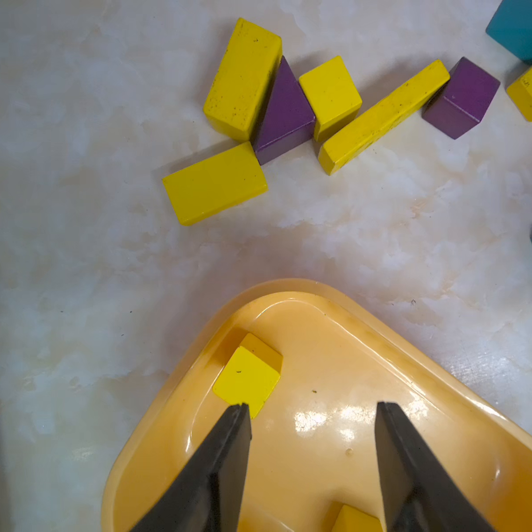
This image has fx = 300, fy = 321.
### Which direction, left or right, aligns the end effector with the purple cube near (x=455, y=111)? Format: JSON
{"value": "right"}

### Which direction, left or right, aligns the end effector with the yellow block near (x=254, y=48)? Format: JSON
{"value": "left"}

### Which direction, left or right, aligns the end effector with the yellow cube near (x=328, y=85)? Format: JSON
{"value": "right"}

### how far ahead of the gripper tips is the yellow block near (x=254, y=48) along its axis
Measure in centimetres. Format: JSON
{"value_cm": 14.6}

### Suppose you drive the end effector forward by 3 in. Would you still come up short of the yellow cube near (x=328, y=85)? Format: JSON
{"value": true}

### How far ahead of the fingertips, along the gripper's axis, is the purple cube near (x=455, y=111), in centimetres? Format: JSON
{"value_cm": 14.6}

